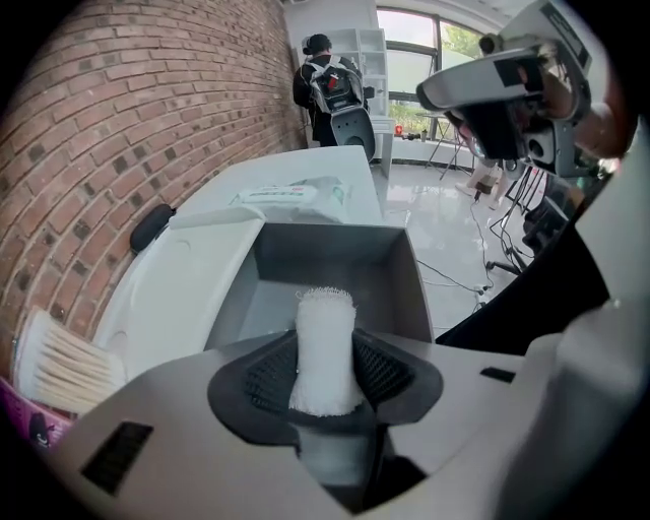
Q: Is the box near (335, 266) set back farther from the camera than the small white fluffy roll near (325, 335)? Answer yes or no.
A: yes
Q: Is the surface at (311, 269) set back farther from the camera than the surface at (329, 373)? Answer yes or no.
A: yes
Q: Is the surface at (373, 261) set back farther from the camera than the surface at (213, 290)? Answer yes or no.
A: yes
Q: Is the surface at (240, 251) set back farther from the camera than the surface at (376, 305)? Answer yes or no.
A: no
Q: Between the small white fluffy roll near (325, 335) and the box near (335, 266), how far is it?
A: about 2.7 inches
